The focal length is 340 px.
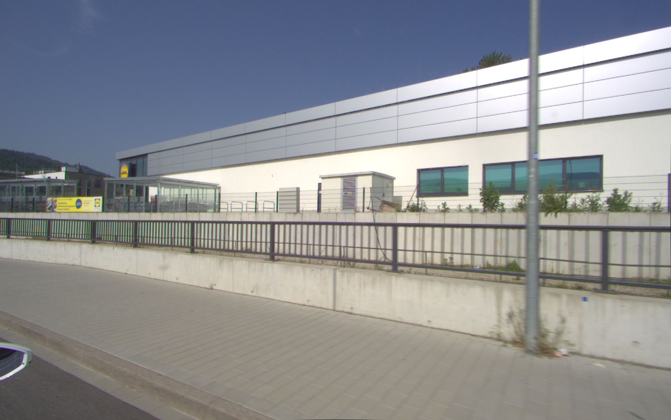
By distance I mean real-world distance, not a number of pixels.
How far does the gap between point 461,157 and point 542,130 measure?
14384 mm

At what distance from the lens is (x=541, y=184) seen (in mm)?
3673

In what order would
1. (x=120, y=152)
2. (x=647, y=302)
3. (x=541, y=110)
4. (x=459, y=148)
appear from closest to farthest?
1. (x=541, y=110)
2. (x=647, y=302)
3. (x=459, y=148)
4. (x=120, y=152)

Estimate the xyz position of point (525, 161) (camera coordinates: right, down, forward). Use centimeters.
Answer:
(874, -241, 1579)

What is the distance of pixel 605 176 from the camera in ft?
45.9

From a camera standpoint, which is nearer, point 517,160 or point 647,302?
point 647,302

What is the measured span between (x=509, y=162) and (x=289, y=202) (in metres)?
10.8

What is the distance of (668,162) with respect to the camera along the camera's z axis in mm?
12950

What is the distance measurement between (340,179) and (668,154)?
42.9 feet

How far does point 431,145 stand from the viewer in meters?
18.2

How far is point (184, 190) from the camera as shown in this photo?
1229 inches

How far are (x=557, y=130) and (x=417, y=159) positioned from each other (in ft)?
21.0

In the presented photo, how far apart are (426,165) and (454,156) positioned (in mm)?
1492

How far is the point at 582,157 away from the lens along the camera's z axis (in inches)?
574

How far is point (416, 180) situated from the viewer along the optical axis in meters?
18.7

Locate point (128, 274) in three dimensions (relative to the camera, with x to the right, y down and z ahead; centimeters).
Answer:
(-526, 141, 867)

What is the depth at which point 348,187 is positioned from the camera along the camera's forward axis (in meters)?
17.0

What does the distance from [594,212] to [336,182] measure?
10.6 metres

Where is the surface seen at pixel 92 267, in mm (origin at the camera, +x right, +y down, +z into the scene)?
(-6893, 1397, 9703)

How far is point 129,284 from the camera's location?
7.37m

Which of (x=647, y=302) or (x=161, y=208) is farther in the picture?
(x=161, y=208)

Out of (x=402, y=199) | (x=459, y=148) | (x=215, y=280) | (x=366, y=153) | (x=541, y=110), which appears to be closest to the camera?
(x=541, y=110)

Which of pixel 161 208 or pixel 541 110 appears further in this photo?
pixel 161 208
